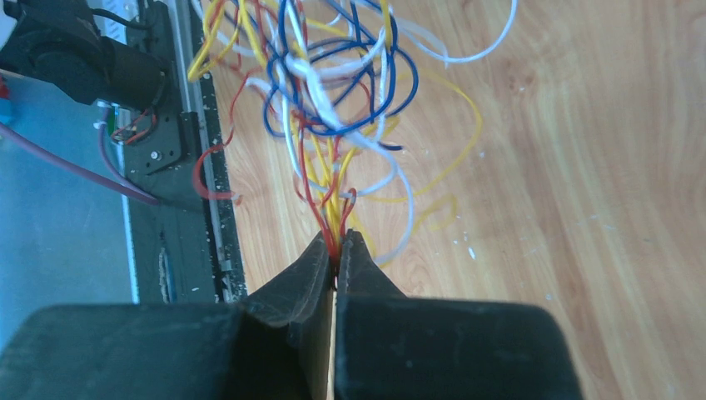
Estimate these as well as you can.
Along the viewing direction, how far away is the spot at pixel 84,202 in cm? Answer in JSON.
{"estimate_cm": 46.6}

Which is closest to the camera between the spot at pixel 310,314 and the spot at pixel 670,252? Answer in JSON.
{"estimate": "spot at pixel 310,314"}

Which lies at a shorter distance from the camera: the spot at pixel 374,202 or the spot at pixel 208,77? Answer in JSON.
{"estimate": "spot at pixel 374,202"}

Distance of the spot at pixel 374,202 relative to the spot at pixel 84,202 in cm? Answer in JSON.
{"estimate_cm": 40.9}

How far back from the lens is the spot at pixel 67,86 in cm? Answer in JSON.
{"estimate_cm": 31.8}

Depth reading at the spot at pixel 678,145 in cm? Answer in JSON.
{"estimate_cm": 20.6}

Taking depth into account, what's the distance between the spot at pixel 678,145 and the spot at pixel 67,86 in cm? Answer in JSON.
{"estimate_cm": 46.4}

